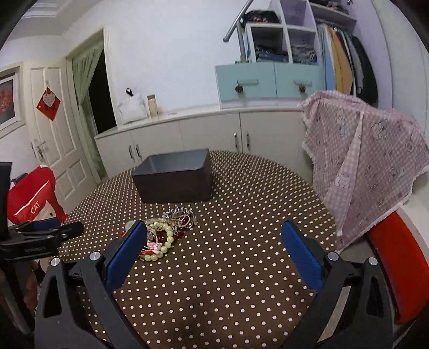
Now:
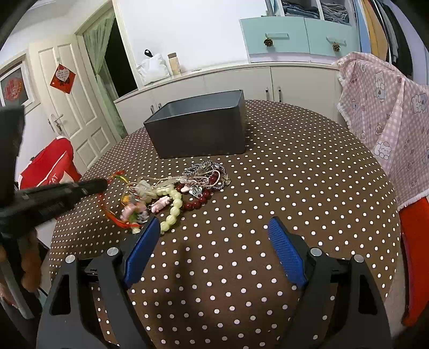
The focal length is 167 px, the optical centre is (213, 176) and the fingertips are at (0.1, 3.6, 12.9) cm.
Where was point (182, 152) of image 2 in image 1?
[161, 199]
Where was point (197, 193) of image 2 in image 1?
[174, 231]
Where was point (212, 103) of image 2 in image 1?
[184, 162]
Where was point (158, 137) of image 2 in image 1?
[142, 187]
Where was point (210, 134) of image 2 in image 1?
[182, 186]
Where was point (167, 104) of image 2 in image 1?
[149, 157]
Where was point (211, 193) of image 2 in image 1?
[183, 231]
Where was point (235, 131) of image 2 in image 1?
[201, 184]
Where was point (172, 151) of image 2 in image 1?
[153, 199]
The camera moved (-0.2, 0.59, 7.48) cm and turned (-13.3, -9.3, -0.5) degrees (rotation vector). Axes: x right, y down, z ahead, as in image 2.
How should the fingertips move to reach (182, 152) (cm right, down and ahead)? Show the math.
In image 1: (161, 199)
Lens distortion: small
With the camera's turn undone = (161, 199) rotated by (13.3, 9.3, 0.5) degrees = (190, 160)
Shift in x = 190 - 182 = 8 px, too small to triangulate
Depth by eye ≈ 24.3 cm
Right of the camera = (x - centre x) · depth / focal length = (182 - 213) · 24.3 / 167 = -4.5 cm
Down from the camera = (y - centre y) · depth / focal length = (152 - 176) · 24.3 / 167 = -3.5 cm
From the fingertips = (right, down, depth) - fingertips = (-4.5, -3.5, 24.3) - (0.1, 3.6, 12.9) = (-4.6, -7.1, 11.4) cm
Between the fingers? no
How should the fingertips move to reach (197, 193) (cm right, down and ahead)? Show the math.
In image 1: (174, 231)
Lens distortion: small
With the camera's turn undone = (174, 231) rotated by (13.3, 9.3, 0.5) degrees = (203, 189)
Shift in x = 203 - 197 = 6 px, too small to triangulate
Depth by eye ≈ 17.8 cm
Right of the camera = (x - centre x) · depth / focal length = (197 - 213) · 17.8 / 167 = -1.7 cm
Down from the camera = (y - centre y) · depth / focal length = (193 - 176) · 17.8 / 167 = 1.8 cm
From the fingertips = (right, down, depth) - fingertips = (-1.7, 1.8, 17.8) - (0.1, 3.6, 12.9) = (-1.8, -1.8, 4.9) cm
Between the fingers? no
